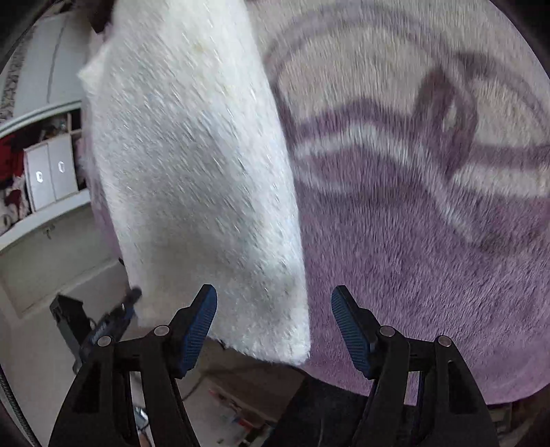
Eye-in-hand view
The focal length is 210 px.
Camera-to-point at 379,311 range in inches? Roughly is fine.
6 in.
How far does the point at 419,316 lie from the point of view of this shot in inches? Roughly is fine.
5 in.
Taking 12 in as the threshold, is the point at 377,306 beyond it from the camera? True or false?
False.
